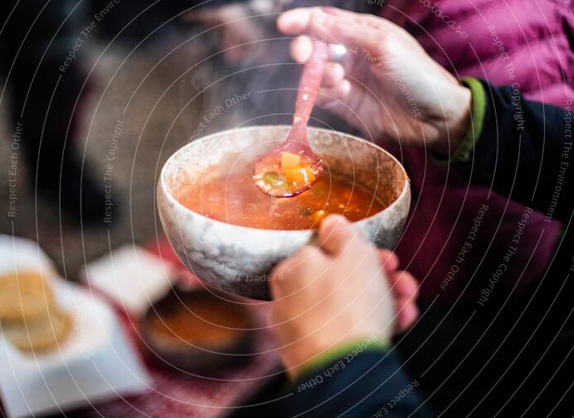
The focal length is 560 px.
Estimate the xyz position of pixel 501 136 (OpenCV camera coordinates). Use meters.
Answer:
(0.15, -0.05, 0.38)

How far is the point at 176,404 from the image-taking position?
15.3 inches

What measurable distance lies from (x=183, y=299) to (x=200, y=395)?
0.07 m

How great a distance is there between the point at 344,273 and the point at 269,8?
0.59ft

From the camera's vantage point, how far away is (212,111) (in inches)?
14.9

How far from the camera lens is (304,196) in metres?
0.38

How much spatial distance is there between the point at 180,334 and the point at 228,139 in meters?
0.14

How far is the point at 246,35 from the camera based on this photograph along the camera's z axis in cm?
38

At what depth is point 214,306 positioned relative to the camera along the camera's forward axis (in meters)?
0.39

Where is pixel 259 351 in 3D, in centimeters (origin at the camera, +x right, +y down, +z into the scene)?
(-2, 10, 39)

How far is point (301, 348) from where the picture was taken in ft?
1.24

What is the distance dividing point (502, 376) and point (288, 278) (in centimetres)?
19

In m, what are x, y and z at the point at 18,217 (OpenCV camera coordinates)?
(-0.18, 0.01, 0.37)

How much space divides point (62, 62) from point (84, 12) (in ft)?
0.11

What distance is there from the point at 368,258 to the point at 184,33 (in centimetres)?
19

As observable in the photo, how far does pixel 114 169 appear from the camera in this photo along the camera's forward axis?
0.37 m

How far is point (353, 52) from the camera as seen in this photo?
384mm

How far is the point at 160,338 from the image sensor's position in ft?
1.26
